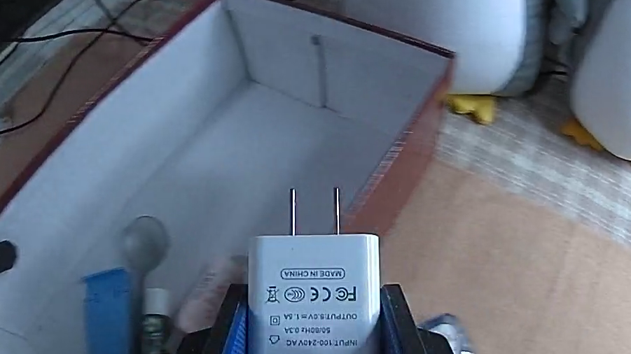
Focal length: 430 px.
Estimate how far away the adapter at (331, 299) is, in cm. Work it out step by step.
Real span ≈ 3.3 cm
Endpoints: (249, 299), (379, 299)
Span in pixels = 379 - 249 = 130 px
Distance = focal length * real span / span in pixels = 430 * 3.3 / 130 = 10.9 cm
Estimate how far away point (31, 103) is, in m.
0.417
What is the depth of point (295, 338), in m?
0.103
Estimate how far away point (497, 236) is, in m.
0.288
